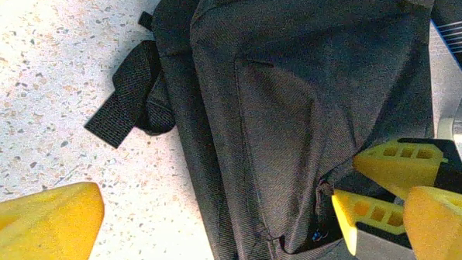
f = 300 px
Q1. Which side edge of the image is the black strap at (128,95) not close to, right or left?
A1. right

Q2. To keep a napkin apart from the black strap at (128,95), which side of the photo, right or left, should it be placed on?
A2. right

